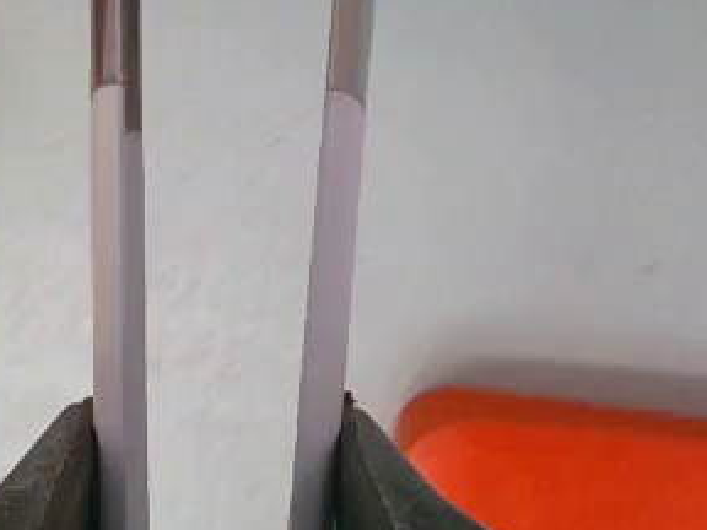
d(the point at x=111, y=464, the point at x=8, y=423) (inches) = 6
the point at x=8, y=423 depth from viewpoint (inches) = 11
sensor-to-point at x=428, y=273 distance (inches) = 10
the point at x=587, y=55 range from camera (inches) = 9
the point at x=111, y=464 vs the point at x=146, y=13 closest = point at x=111, y=464
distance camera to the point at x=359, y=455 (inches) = 5
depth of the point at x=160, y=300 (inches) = 10
